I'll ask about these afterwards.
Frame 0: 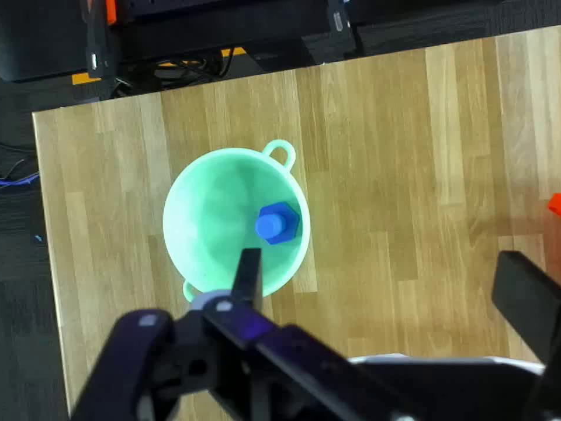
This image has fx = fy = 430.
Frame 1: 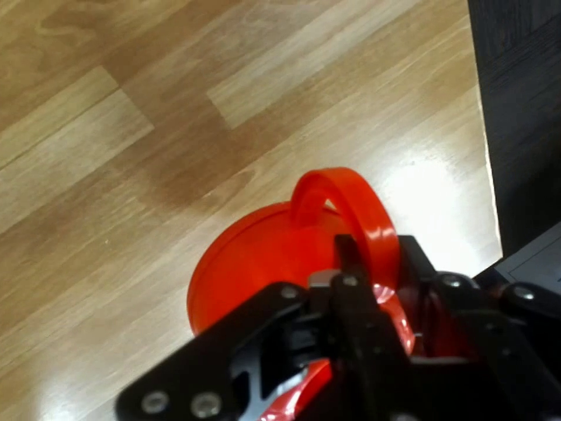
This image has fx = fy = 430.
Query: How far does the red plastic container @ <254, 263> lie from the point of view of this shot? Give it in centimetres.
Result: ~18.7 cm.
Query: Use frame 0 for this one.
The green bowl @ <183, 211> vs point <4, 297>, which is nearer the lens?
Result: The green bowl @ <183, 211>.
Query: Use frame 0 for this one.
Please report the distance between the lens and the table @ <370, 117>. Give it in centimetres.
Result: ~45.6 cm.
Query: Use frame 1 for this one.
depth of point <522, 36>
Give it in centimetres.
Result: ~130.8 cm.
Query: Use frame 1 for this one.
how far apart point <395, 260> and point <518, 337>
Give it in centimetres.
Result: ~5.9 cm.
